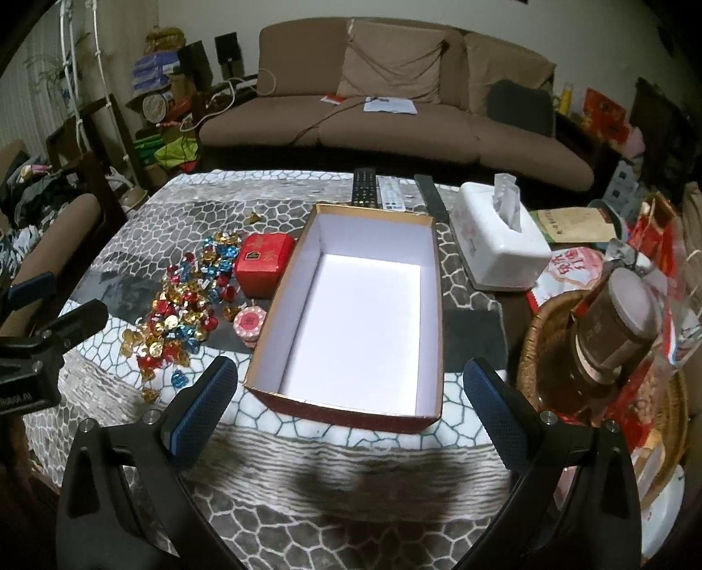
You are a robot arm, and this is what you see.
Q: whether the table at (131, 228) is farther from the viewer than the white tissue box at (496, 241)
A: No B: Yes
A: B
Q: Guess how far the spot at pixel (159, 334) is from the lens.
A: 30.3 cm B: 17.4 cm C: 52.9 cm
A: A
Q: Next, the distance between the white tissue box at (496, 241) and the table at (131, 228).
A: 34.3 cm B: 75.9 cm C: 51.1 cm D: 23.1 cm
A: B
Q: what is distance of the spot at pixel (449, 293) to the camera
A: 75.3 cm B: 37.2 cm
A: B
